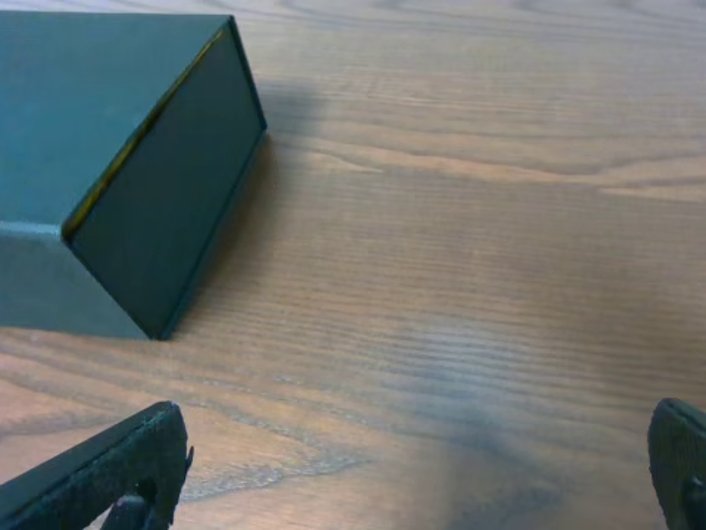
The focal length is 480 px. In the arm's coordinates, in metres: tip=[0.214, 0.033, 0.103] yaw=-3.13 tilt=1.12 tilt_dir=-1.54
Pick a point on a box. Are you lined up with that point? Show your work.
Box: at (106, 125)
Spot straight below the gripper: below the picture
Gap right in the picture ≈ -0.137 m
Gap up in the picture ≈ 0.148 m
Picture right, in the arm's axes = (cos(yaw), sin(yaw)) = (cos(-3.13), sin(-3.13)) = (-1.000, -0.012)
Picture up, in the arm's axes = (-sin(yaw), cos(yaw)) = (0.012, -1.000)
Move = gap right × picture right + gap up × picture up = -0.137 × (-1.000, -0.012) + 0.148 × (0.012, -1.000) = (0.139, -0.146) m
Target = tip + move = (0.214, 0.033) + (0.139, -0.146) = (0.353, -0.113) m
Length of the move = √(0.139² + (-0.146)²) = 0.202 m
Lined up (within 0.02 m)? 0.202 ≥ 0.02, so no
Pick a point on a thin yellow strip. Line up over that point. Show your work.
Thin yellow strip: at (77, 220)
Spot straight below the gripper: below the picture
Gap right in the picture ≈ -0.129 m
Gap up in the picture ≈ 0.094 m
Picture right, in the arm's axes = (cos(yaw), sin(yaw)) = (cos(-3.13), sin(-3.13)) = (-1.000, -0.012)
Picture up, in the arm's axes = (-sin(yaw), cos(yaw)) = (0.012, -1.000)
Move = gap right × picture right + gap up × picture up = -0.129 × (-1.000, -0.012) + 0.094 × (0.012, -1.000) = (0.130, -0.092) m
Target = tip + move = (0.214, 0.033) + (0.130, -0.092) = (0.344, -0.059) m
Length of the move = √(0.130² + (-0.092)²) = 0.159 m
Lined up before moving (within 0.02 m)? 0.159 ≥ 0.02, so no
